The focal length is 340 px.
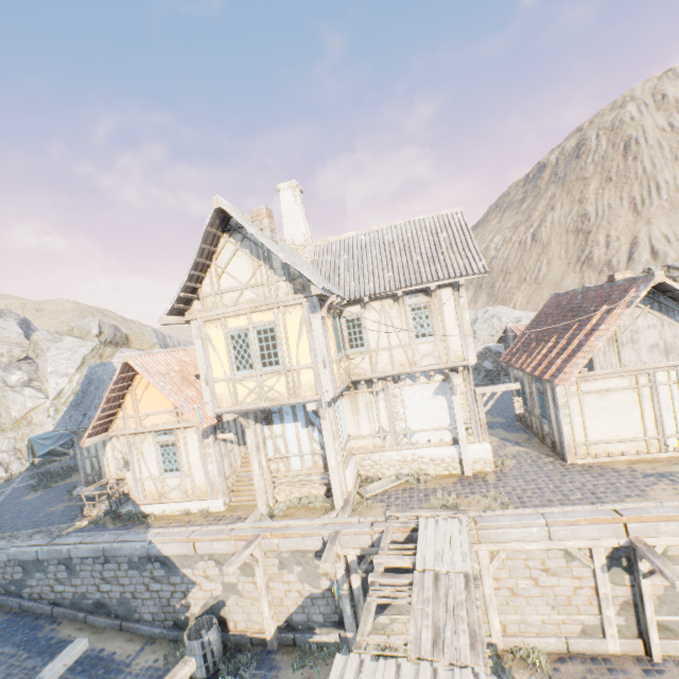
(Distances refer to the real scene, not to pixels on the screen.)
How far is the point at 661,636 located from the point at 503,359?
1148cm

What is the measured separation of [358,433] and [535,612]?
7.24m

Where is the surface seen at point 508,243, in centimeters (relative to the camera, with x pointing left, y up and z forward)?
(-3461, 1964, 6944)

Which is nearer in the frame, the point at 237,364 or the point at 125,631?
the point at 237,364

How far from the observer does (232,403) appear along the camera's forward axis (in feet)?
34.3

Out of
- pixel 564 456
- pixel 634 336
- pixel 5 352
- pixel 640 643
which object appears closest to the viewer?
pixel 640 643

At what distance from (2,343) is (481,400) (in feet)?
159

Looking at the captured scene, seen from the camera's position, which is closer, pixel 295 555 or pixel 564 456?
pixel 295 555

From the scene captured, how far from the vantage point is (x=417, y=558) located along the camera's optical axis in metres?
7.97

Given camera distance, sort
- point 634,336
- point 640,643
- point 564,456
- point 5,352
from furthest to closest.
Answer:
1. point 5,352
2. point 564,456
3. point 634,336
4. point 640,643

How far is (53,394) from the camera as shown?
33.5m

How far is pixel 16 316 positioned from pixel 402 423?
5981cm

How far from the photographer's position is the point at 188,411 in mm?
11805

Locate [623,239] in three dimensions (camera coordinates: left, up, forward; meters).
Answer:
(-41.14, 14.53, 49.22)

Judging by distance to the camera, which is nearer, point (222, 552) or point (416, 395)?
point (222, 552)

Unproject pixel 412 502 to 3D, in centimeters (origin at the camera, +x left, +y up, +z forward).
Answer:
(-237, -531, 1108)

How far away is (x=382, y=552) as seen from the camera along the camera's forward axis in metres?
8.55

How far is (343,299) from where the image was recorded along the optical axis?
11336 mm

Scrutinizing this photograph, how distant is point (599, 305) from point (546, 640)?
10.6 metres

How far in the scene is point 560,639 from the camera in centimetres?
880

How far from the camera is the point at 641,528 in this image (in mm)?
8312

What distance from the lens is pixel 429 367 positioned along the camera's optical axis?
12234 mm

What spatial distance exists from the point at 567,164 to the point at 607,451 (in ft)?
278
